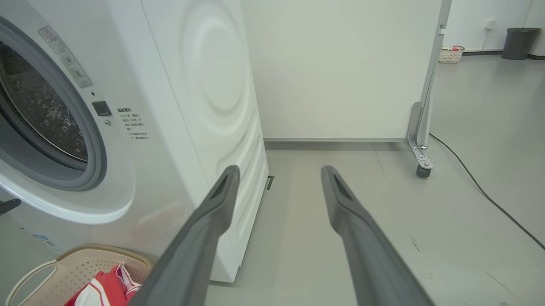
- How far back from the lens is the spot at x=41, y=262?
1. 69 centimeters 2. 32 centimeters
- 1
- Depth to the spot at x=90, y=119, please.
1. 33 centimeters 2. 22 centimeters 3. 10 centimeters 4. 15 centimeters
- 1
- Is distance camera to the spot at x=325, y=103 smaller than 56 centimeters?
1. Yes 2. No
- 2
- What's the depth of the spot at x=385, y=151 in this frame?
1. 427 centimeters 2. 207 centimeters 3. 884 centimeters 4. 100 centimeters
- 4
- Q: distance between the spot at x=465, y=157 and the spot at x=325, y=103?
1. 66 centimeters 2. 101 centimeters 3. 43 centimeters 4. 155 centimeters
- 1
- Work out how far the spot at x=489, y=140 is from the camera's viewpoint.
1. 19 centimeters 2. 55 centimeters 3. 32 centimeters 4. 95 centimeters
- 4
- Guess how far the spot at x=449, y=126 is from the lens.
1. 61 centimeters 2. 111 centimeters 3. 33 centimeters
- 2
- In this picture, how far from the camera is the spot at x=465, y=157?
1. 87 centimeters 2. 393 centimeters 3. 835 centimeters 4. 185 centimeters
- 1
